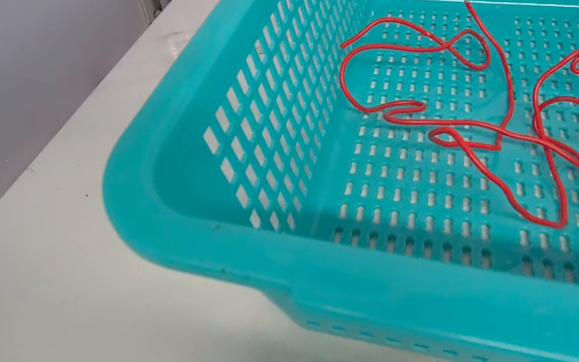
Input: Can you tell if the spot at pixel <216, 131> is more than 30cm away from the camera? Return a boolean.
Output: false
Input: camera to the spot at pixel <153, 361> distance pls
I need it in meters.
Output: Maybe 0.200m.
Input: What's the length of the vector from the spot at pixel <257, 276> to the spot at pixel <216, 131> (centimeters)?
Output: They're about 7.1cm apart.
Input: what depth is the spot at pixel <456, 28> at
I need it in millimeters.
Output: Its depth is about 331mm.
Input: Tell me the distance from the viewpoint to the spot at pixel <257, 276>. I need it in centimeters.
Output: Looks like 9.8cm.
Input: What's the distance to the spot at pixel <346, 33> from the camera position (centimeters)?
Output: Roughly 30.0cm.
